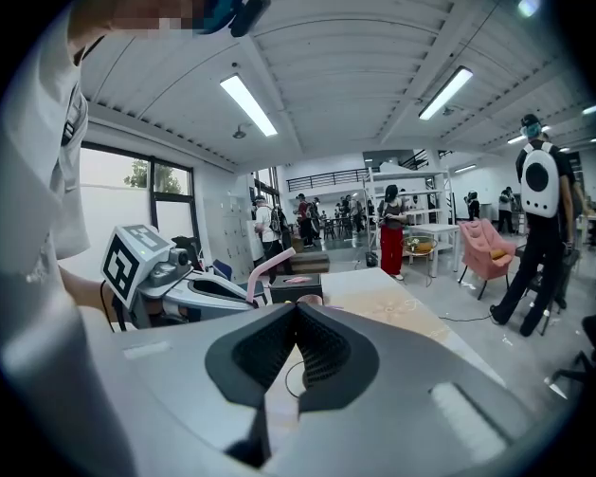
the point at (375, 284) z distance from camera: 0.63 m
range to the point at (208, 153): 2.58 m
sensor-to-point at (184, 234) distance: 2.47 m
